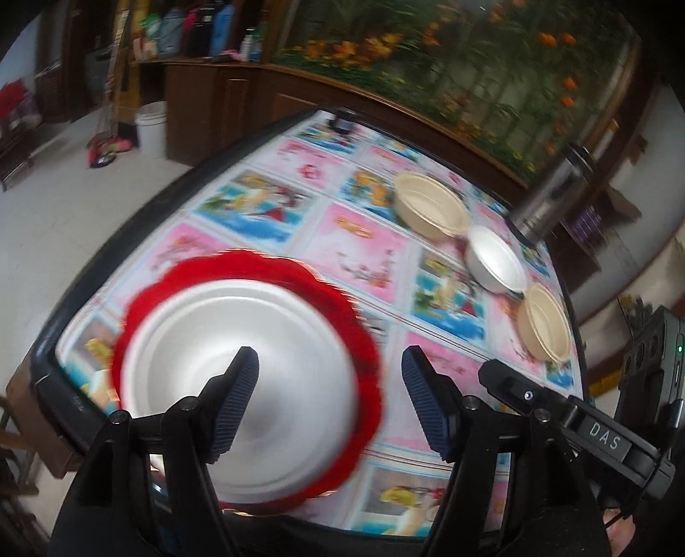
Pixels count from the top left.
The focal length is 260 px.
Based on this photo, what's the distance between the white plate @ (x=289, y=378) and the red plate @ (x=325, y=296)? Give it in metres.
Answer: 0.075 metres
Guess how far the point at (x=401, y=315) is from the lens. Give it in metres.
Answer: 0.293 metres
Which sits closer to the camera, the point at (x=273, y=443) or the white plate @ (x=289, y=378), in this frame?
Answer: the point at (x=273, y=443)
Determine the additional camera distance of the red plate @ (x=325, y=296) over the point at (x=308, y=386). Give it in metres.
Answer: 0.044 metres
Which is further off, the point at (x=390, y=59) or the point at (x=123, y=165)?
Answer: the point at (x=123, y=165)
